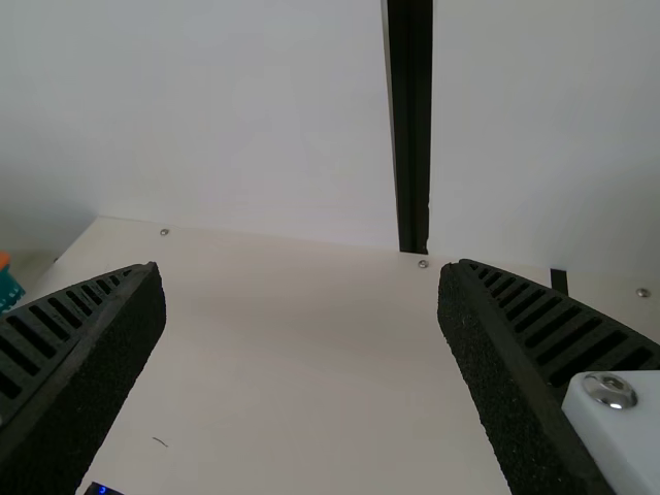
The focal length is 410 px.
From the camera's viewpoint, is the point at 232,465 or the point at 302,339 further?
the point at 302,339

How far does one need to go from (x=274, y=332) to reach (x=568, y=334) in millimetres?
465

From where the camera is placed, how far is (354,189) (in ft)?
1.700

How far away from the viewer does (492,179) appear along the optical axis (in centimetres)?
44.8

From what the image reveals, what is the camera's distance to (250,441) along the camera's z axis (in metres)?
0.428

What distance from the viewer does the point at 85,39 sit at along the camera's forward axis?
46.8cm

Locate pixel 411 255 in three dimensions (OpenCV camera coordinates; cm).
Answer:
(11.4, 1.2, 56.8)

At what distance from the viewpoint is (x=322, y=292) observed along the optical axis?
0.551 metres

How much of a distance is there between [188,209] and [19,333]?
607 millimetres

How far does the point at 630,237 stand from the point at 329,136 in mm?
358

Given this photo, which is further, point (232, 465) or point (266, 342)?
point (266, 342)

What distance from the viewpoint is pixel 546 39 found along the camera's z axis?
33.3 cm

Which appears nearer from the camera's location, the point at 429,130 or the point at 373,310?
the point at 429,130

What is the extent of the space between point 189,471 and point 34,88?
1.768 feet

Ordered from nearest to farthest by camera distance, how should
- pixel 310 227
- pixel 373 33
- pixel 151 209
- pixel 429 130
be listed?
1. pixel 373 33
2. pixel 429 130
3. pixel 310 227
4. pixel 151 209

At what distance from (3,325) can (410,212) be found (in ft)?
1.556

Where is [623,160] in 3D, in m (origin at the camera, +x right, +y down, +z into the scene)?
(0.283, -0.084, 0.388)

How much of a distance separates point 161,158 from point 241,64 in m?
0.222

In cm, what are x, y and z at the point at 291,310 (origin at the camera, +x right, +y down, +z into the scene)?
(-5.2, 8.5, 53.7)

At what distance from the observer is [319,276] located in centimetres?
56.9

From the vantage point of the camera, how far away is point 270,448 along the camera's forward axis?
16.56 inches

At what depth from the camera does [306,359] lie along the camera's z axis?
0.484 m

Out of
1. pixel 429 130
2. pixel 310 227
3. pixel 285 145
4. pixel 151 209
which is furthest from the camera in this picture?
pixel 151 209
